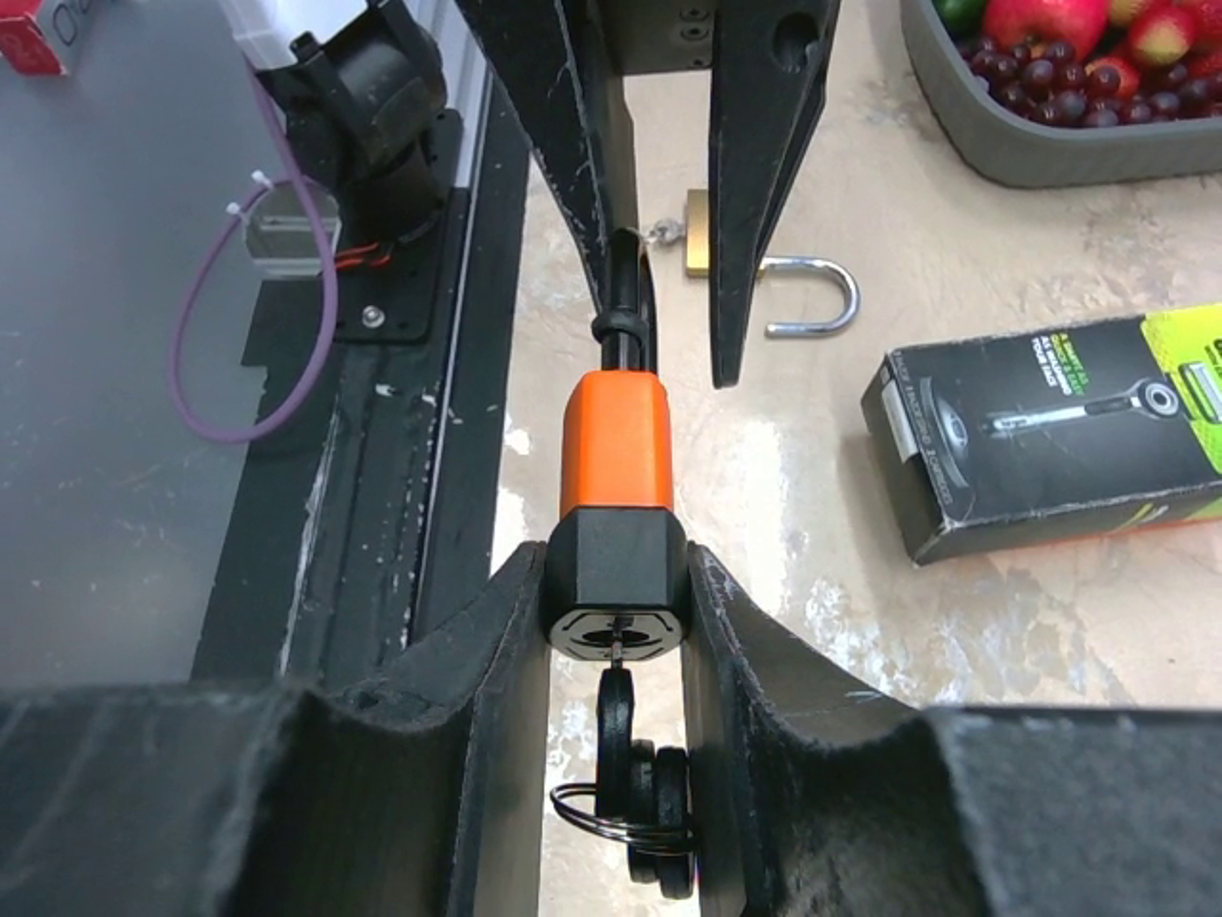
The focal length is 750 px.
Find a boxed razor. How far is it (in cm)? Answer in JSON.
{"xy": [1075, 430], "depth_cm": 35.4}
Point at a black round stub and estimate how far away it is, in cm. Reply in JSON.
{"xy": [676, 870], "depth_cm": 11.2}
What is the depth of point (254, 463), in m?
0.437
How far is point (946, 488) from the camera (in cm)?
34.3
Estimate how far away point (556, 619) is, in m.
0.114
